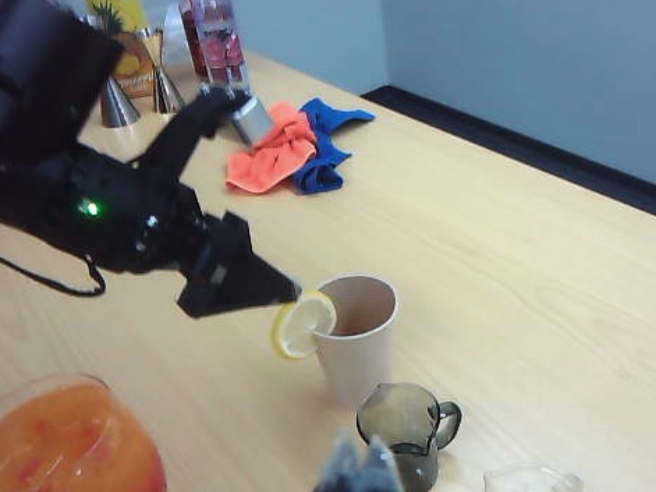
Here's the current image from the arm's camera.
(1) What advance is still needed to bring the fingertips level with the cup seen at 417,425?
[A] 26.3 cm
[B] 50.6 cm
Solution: [A]
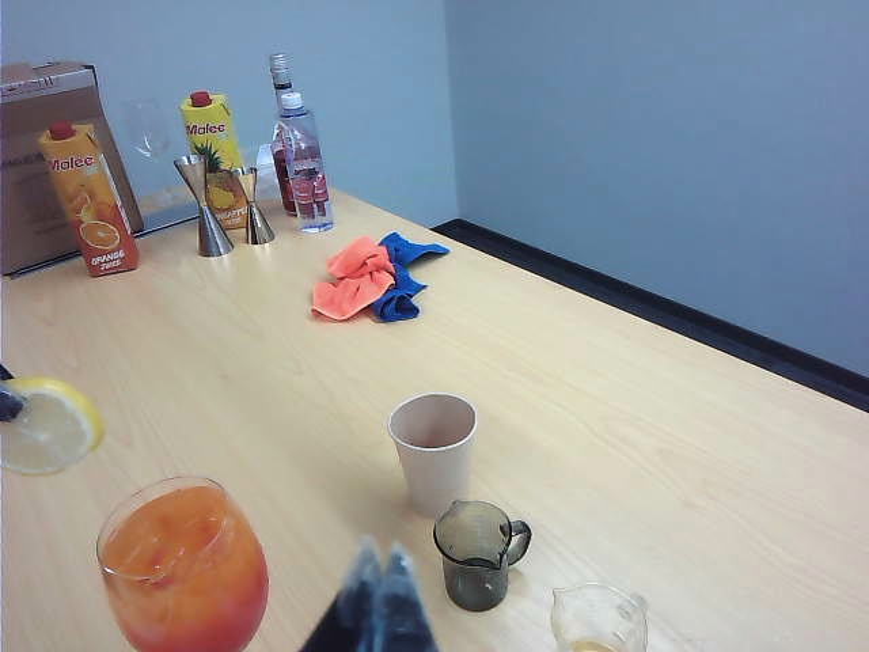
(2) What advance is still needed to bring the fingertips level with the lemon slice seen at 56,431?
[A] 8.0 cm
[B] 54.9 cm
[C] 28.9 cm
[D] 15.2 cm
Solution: [D]
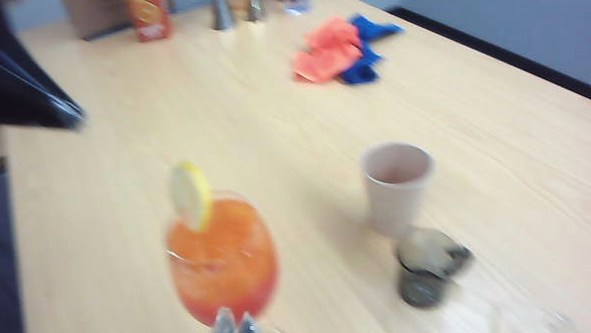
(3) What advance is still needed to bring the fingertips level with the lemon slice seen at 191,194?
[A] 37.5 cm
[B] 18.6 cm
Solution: [B]
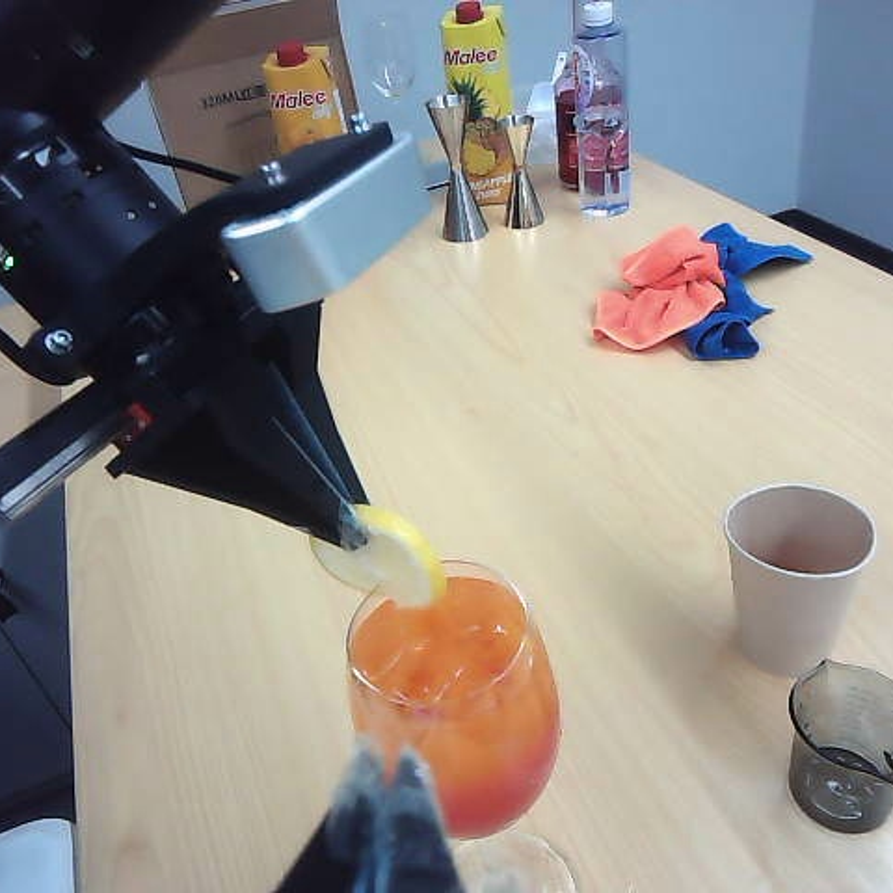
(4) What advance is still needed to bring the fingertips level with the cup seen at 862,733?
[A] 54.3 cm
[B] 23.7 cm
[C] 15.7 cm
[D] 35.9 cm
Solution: [B]
